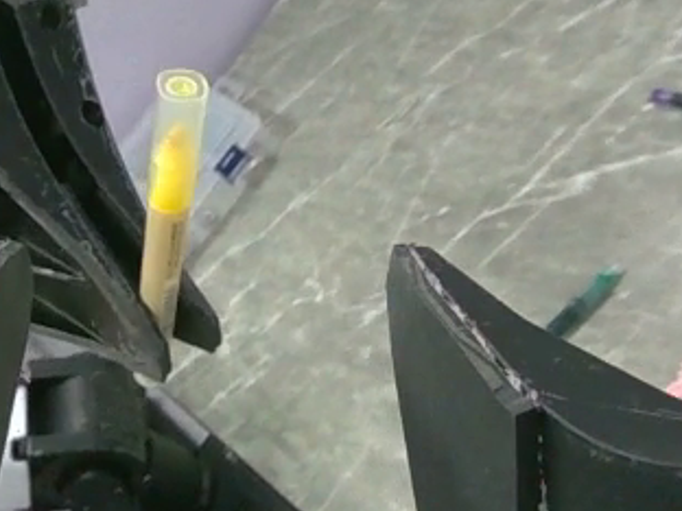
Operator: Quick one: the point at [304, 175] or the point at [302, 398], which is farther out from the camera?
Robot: The point at [304, 175].
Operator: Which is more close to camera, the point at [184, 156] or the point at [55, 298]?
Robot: The point at [184, 156].
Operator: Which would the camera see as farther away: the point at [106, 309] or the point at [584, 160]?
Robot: The point at [584, 160].
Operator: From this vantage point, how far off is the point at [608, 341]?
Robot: About 541 millimetres.
